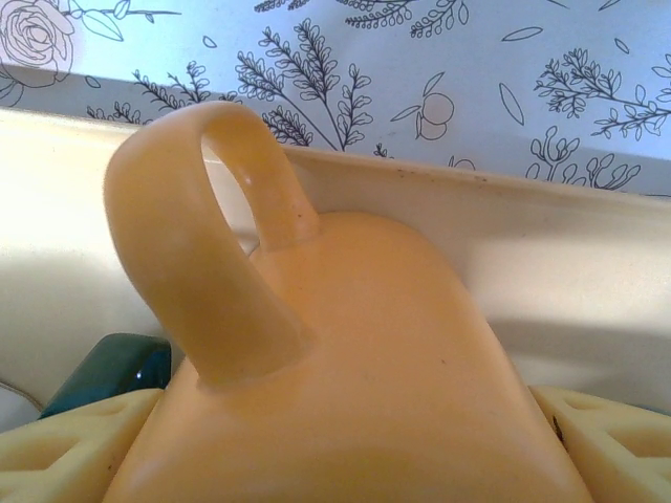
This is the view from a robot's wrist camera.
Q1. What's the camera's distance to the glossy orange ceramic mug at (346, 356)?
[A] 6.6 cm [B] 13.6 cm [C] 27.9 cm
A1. A

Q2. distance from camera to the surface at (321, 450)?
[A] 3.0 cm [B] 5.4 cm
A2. B

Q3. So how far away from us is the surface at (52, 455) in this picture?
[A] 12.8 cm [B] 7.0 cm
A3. B

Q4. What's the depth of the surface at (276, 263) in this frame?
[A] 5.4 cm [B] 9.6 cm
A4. B

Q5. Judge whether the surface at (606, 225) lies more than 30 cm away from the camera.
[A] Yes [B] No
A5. B

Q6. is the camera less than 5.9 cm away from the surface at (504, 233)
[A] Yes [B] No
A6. B

